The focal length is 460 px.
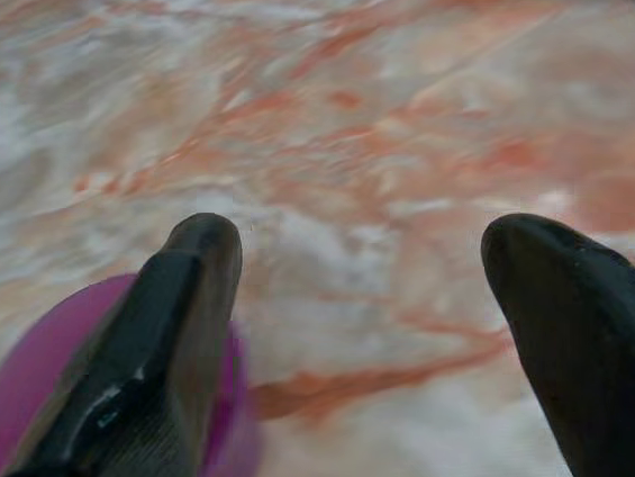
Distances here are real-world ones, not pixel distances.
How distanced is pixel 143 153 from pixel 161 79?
0.096 m

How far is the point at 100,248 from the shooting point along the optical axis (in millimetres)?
260

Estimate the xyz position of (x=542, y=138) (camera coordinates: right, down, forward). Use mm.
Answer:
(138, -61, 278)

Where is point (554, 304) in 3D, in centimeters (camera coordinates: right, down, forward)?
(4.0, 1.1, 7.6)

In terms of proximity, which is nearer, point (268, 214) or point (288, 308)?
point (288, 308)

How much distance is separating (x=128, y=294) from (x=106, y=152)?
289 millimetres

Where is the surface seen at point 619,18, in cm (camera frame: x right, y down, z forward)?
(23.9, -17.4, 35.5)

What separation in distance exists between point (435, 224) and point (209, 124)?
0.588 ft

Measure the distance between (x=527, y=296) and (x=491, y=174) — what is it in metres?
0.194

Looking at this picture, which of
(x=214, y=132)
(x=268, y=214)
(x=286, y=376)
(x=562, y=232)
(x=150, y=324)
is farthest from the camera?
(x=214, y=132)

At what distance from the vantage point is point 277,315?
22.0 centimetres

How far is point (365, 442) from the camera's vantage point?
0.180m

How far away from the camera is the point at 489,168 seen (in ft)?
0.877

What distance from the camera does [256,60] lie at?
0.374m

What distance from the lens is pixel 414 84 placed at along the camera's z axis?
0.329 m

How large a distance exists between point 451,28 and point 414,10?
0.154ft

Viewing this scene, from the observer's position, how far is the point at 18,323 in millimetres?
233

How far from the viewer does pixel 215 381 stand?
7.6 centimetres

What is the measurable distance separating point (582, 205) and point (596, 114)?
8.4 cm

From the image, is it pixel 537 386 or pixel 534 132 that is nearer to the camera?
pixel 537 386

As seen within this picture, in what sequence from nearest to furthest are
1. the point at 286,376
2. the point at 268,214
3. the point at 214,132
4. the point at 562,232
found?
the point at 562,232
the point at 286,376
the point at 268,214
the point at 214,132

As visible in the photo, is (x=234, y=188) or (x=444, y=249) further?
(x=234, y=188)

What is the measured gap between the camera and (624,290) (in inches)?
2.63
